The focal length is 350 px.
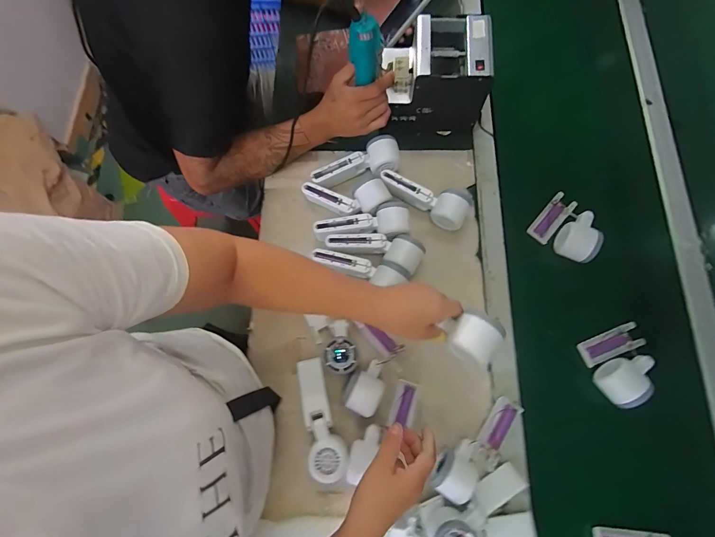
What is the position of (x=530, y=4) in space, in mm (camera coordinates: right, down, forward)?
(421, -640, 850)

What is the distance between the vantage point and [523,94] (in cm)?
94.6

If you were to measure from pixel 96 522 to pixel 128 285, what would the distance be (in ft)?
0.453

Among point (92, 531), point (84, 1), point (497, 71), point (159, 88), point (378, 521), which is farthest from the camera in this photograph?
point (497, 71)

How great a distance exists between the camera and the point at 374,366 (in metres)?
0.558

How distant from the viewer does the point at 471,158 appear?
0.679 m

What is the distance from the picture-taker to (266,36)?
0.719 metres

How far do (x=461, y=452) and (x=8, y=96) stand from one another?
5.771 feet

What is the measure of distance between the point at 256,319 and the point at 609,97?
993 mm

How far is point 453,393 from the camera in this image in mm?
567

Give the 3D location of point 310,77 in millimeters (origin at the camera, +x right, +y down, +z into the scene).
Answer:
(-94, -382, 698)

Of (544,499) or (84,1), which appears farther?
(544,499)

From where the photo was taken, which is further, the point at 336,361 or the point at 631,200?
the point at 631,200

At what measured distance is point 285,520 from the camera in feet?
1.704

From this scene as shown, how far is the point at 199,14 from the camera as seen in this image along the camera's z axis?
1.879 ft

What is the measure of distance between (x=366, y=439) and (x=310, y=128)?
0.530m

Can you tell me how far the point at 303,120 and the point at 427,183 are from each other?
0.846 feet

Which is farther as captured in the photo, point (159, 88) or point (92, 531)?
point (159, 88)

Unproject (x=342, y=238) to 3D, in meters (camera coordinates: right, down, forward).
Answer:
(-0.026, -0.052, 0.604)

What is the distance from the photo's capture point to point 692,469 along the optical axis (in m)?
0.624

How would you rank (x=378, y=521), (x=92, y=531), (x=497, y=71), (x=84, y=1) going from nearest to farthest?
(x=92, y=531)
(x=378, y=521)
(x=84, y=1)
(x=497, y=71)

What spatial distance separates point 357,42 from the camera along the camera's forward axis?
0.500 m

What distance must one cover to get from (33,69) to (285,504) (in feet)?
5.364
